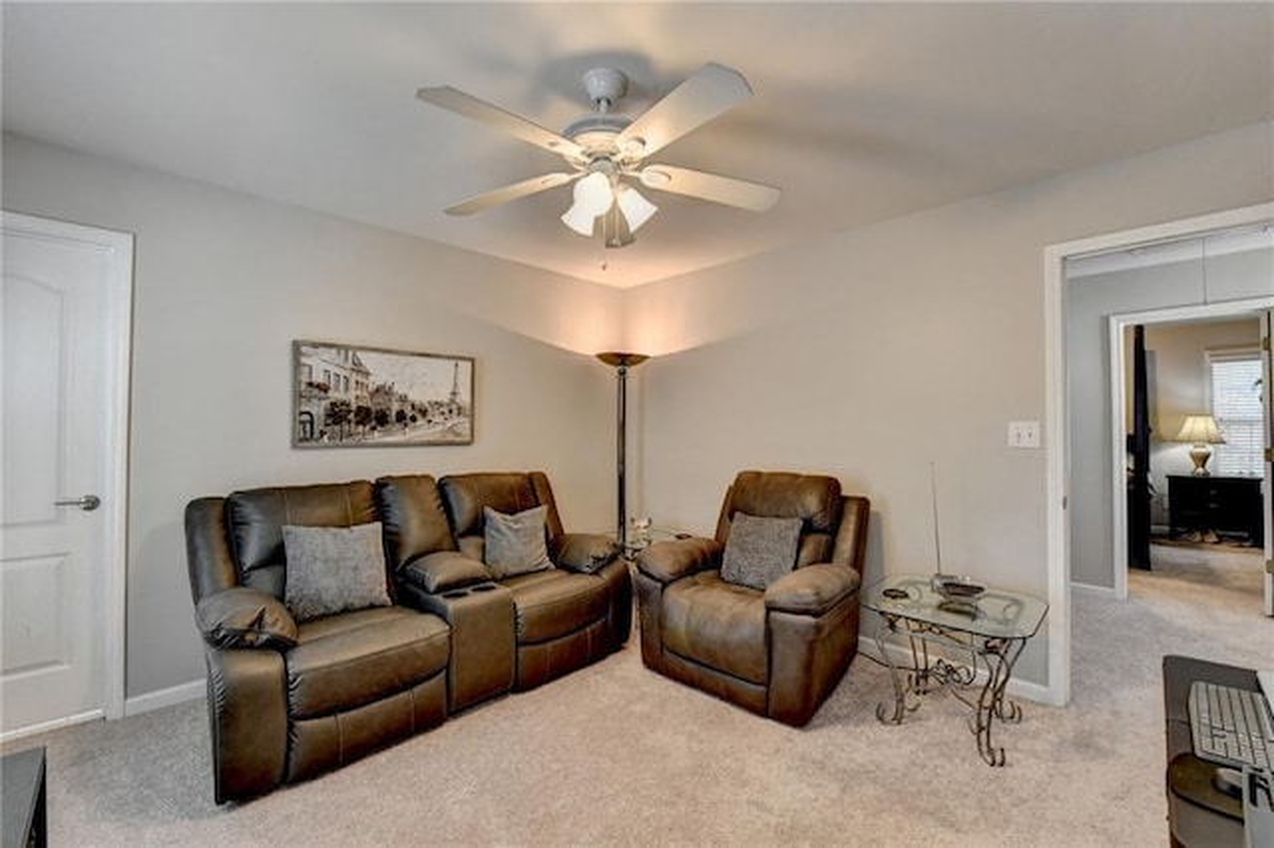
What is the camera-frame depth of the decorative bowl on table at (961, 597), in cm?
257.7
